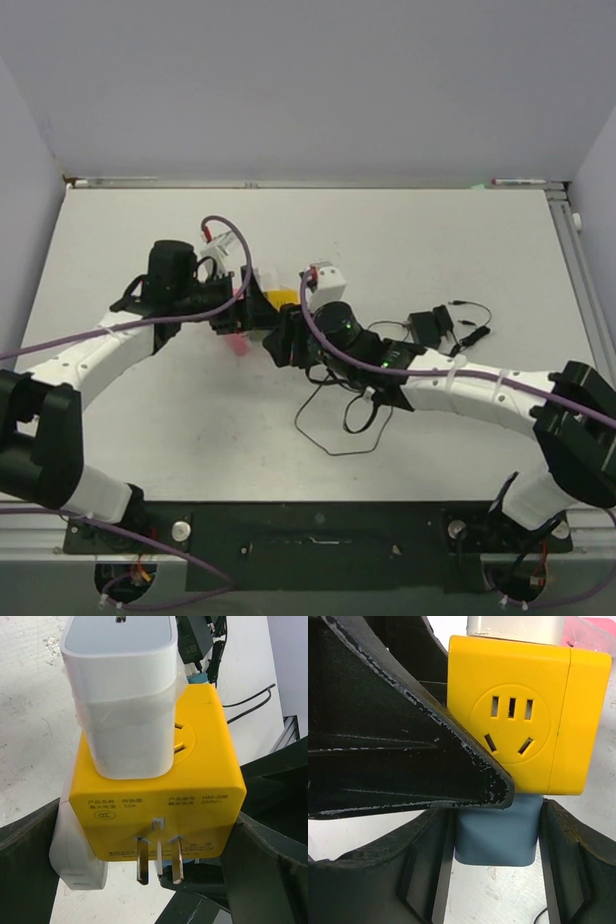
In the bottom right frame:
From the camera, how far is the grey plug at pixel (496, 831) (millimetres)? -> The depth is 128 mm.
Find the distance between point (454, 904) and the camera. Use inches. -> Roughly 11.9 in.
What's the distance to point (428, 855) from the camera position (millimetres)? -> Approximately 94 mm.
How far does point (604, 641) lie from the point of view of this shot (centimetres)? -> 23.7 cm from the camera.
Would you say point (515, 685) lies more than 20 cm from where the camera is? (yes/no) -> no
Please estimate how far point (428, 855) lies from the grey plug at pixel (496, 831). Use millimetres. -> That's roughly 43 mm.
